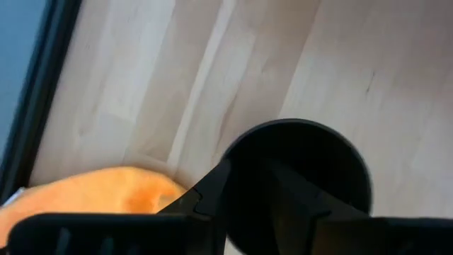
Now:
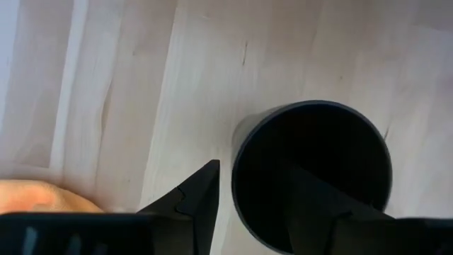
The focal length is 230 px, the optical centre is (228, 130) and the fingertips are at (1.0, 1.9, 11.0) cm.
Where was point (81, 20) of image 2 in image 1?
[220, 35]
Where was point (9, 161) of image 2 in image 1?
[135, 151]
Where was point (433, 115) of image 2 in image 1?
out of view
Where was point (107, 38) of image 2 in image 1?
[240, 53]
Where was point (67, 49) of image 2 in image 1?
[203, 58]
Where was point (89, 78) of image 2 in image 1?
[217, 86]
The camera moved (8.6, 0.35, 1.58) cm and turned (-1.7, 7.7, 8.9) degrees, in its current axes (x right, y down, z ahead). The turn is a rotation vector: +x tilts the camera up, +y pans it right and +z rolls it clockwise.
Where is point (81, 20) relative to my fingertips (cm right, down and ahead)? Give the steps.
In image 1: (220, 35)
Lens distortion: small
Without the rotation = (220, 35) rotated by (1.7, -7.7, -8.9) degrees = (173, 30)
Disparity in x = 173 - 81 = 92 px
Pixels from centre = 173 - 228 = -55 px
Depth = (focal length · move right - pixels from centre · move ahead) / disparity = (230 · 8.6 - (-55) · 1.58) / 92 = (1978 - (-86.9)) / 92 = 2064.9 / 92 = 22.4 cm
Right of the camera ≈ -14.5 cm
Down from the camera ≈ -10.8 cm
Offset = (right, down, depth) - fingertips = (-14.5, -10.8, 22.4) - (1.0, 1.9, 11.0) = (-15.5, -12.7, 11.4) cm
Is that point where the fingertips would close? no
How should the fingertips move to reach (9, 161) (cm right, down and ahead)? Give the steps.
In image 1: (135, 151)
Lens distortion: small
Without the rotation = (135, 151) rotated by (1.7, -7.7, -8.9) degrees = (101, 163)
Disparity in x = 101 - 9 = 92 px
Pixels from centre = 101 - 228 = -127 px
Depth = (focal length · move right - pixels from centre · move ahead) / disparity = (230 · 8.6 - (-127) · 1.58) / 92 = (1978 - (-200.66)) / 92 = 2178.66 / 92 = 23.7 cm
Right of the camera ≈ -22.9 cm
Down from the camera ≈ 3.2 cm
Offset = (right, down, depth) - fingertips = (-22.9, 3.2, 23.7) - (1.0, 1.9, 11.0) = (-23.9, 1.3, 12.7) cm
Is that point where the fingertips would close? no
